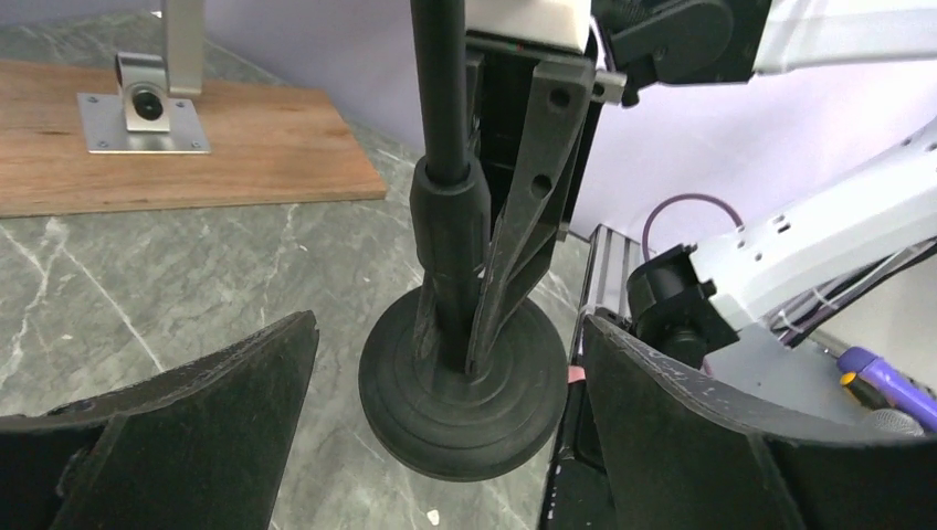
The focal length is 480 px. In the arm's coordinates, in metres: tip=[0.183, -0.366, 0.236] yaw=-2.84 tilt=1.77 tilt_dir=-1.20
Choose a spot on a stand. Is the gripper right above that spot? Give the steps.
Stand: at (483, 383)
Going straight down, the gripper lands: below the image
Offset right in the image ≈ 0.042 m
Offset up in the image ≈ 0.039 m
Image right, in the arm's axes = (cos(yaw), sin(yaw)) = (cos(-2.84), sin(-2.84)) = (-0.955, -0.297)
Image up, in the arm's axes = (-sin(yaw), cos(yaw)) = (0.297, -0.955)
Move = offset right · image right + offset up · image up = 0.042 · (-0.955, -0.297) + 0.039 · (0.297, -0.955) = (-0.029, -0.050) m
Goal = tip + move = (0.183, -0.366) + (-0.029, -0.050) = (0.154, -0.416) m
Distance to move = √((-0.029)² + (-0.050)²) = 0.058 m
Lined up (within 0.02 m)? 0.058 ≥ 0.02, so no
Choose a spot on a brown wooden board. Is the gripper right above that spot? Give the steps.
Brown wooden board: at (287, 157)
Going straight down, the gripper lands: below the image
Offset right in the image ≈ -0.136 m
Offset up in the image ≈ 0.373 m
Image right, in the arm's axes = (cos(yaw), sin(yaw)) = (cos(-2.84), sin(-2.84)) = (-0.955, -0.297)
Image up, in the arm's axes = (-sin(yaw), cos(yaw)) = (0.297, -0.955)
Move = offset right · image right + offset up · image up = -0.136 · (-0.955, -0.297) + 0.373 · (0.297, -0.955) = (0.241, -0.316) m
Goal = tip + move = (0.183, -0.366) + (0.241, -0.316) = (0.424, -0.682) m
Distance to move = √(0.241² + (-0.316)²) = 0.397 m
Lined up (within 0.02 m)? 0.397 ≥ 0.02, so no
